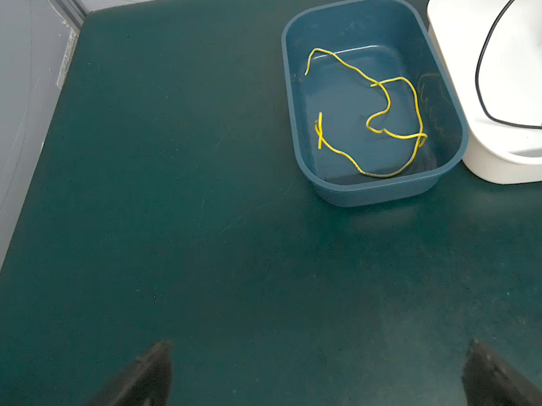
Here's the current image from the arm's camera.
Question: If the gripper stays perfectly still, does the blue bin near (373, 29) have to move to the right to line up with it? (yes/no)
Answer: No

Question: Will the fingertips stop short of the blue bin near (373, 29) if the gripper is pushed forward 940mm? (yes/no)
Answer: No

